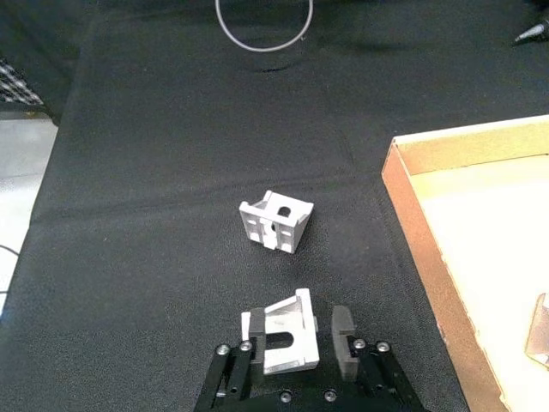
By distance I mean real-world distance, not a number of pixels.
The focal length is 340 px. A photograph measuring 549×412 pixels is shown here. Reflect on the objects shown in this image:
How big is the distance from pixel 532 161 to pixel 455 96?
8.5 cm

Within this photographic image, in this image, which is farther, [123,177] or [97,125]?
[97,125]

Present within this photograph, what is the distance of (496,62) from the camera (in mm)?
322

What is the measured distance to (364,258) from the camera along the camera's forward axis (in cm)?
22.3

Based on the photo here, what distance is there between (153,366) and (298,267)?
0.105m

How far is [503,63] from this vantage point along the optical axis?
321 millimetres

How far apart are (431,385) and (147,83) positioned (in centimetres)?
33.1

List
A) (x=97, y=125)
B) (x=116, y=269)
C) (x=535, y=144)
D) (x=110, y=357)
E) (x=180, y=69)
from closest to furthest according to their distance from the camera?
(x=110, y=357)
(x=116, y=269)
(x=535, y=144)
(x=97, y=125)
(x=180, y=69)

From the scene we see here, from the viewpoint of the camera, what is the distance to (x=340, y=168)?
0.262 m

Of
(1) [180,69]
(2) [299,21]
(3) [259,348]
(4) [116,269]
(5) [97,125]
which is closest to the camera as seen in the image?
(3) [259,348]

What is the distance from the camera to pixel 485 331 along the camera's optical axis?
19.7cm

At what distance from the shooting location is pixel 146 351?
19.9cm

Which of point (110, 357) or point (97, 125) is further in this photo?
point (97, 125)

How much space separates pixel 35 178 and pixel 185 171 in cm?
116.1

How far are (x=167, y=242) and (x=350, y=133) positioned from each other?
0.168m

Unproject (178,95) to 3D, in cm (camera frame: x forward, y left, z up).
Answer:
(31.2, 8.8, 10.3)

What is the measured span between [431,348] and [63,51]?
102.0 centimetres

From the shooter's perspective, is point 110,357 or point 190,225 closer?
point 110,357

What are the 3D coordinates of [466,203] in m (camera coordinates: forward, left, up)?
(0.240, -0.138, 0.002)

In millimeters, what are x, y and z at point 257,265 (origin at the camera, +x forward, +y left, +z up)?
(224, 11, -39)

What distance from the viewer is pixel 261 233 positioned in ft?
0.711

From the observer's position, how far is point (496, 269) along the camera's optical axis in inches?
8.49

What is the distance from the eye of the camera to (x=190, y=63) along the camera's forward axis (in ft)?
1.106
